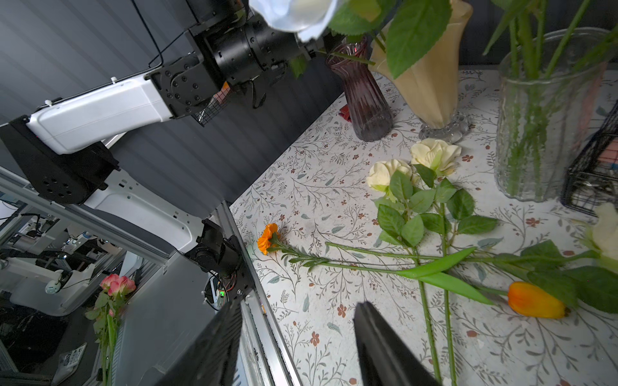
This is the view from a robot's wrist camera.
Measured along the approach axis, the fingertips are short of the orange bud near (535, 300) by 103 millimeters.
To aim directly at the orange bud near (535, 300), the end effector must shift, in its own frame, down.
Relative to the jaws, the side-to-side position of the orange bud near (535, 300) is 261 millimeters right.
